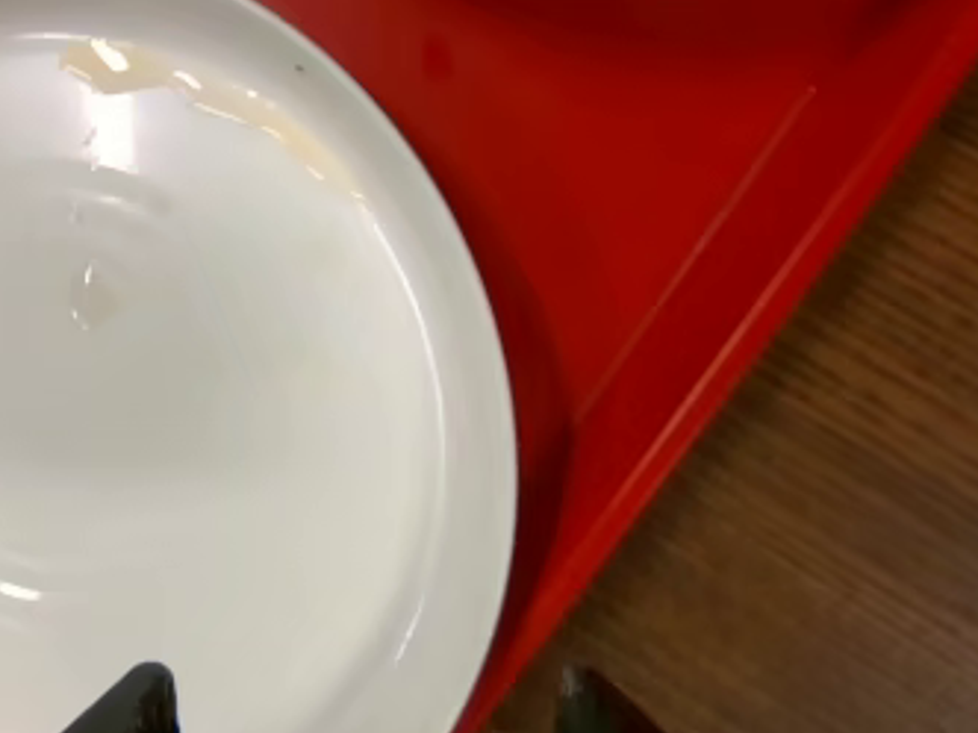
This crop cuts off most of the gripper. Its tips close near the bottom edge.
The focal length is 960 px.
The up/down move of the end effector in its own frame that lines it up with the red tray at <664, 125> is 4.0 centimeters up.
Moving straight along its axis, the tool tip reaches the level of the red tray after 9.6 centimeters.
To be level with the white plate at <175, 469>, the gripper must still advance 8.5 centimeters.
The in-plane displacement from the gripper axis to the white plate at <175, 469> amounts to 3.7 centimeters to the left and 2.3 centimeters down.
